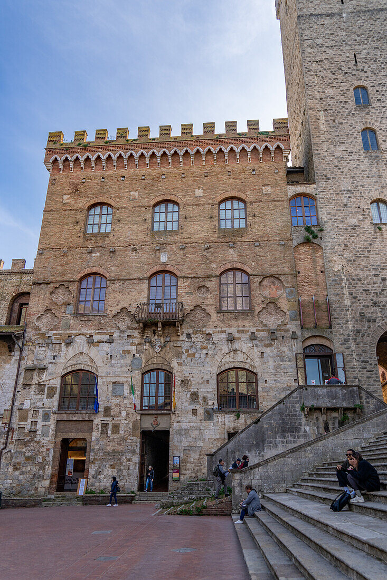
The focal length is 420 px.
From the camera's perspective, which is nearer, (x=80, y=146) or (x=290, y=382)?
(x=290, y=382)

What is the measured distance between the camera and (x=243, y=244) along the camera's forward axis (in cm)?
2222

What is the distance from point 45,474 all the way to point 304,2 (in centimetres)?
3114

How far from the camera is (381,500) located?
24.1ft

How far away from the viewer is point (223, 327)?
20688 mm

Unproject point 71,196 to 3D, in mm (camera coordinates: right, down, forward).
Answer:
(-7202, -5510, 24516)

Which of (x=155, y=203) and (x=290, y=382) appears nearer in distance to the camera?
(x=290, y=382)

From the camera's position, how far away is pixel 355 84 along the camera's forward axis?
24.3 meters

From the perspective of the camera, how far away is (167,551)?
28.3 ft

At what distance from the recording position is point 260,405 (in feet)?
63.1

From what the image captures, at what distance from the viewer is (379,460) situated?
10.7 m

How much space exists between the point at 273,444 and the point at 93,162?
60.9 ft

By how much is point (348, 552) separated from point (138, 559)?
434 cm

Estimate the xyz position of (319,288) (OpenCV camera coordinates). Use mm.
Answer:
(6360, -67, 21016)

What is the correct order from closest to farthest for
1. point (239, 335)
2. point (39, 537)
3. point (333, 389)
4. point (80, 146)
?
point (39, 537)
point (333, 389)
point (239, 335)
point (80, 146)

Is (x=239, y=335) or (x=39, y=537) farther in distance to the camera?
(x=239, y=335)

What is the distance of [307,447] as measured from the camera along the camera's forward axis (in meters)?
14.5

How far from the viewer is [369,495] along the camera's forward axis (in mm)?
7852

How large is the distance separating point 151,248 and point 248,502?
13979 mm

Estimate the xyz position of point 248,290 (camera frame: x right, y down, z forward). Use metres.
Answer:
(2.83, 0.04, 21.48)

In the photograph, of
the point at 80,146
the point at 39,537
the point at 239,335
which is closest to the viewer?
the point at 39,537

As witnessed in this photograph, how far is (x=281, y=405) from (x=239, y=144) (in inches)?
590

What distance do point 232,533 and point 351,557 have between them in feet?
19.6
